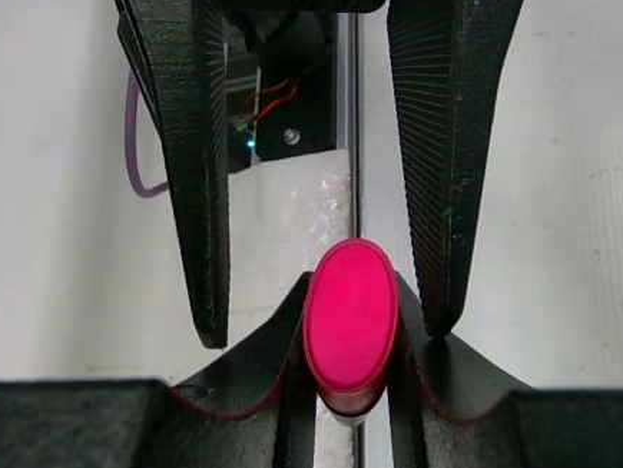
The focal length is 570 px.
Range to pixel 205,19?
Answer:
Looks like 80 millimetres.
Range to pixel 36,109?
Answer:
Looks like 626 millimetres.
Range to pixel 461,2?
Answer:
Looks like 77 millimetres.
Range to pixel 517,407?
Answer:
Looks like 33 millimetres.
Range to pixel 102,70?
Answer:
Looks like 603 millimetres.
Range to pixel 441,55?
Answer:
Looks like 85 millimetres.
